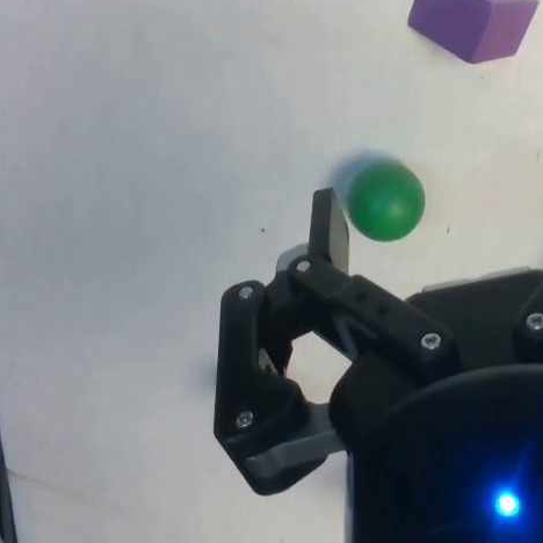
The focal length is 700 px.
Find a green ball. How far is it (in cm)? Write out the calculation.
Location: (386, 201)
Edges: (358, 229), (413, 174)
Apparent size = √((413 - 358)² + (229 - 174)²) = 78 px
Physical size ≈ 4.2 cm
Depth = focal length · physical size / apparent size = 700 · 4.2 / 78 = 37.7 cm
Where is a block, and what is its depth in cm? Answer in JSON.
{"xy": [479, 23], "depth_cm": 32.4}
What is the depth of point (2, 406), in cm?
53.4
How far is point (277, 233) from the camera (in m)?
0.43
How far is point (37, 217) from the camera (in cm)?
42.6
